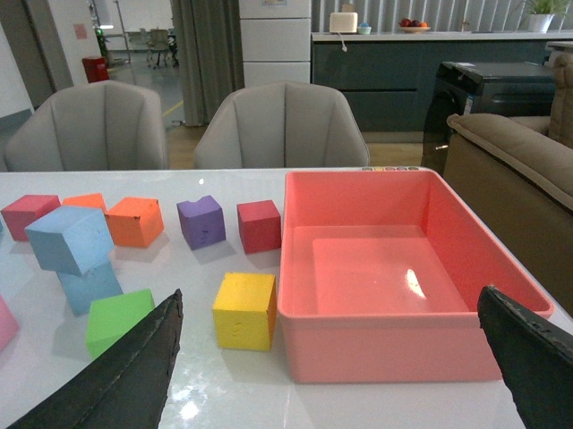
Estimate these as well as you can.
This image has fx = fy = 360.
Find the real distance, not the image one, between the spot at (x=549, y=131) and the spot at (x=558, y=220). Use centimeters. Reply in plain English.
Measured point to point, the spot at (x=549, y=131) and the spot at (x=558, y=220) are 60.4 cm apart.

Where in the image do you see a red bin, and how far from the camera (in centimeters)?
(x=386, y=353), 33.6 cm

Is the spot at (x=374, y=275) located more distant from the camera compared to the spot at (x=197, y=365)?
yes

